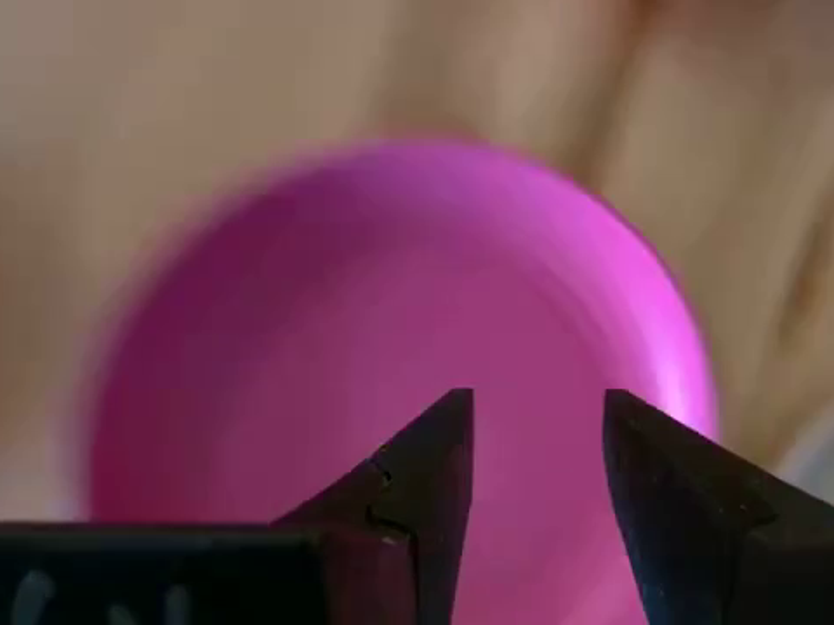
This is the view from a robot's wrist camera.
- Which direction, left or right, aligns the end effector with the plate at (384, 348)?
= left
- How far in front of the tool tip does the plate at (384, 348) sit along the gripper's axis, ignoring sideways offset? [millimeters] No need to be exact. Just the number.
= 78
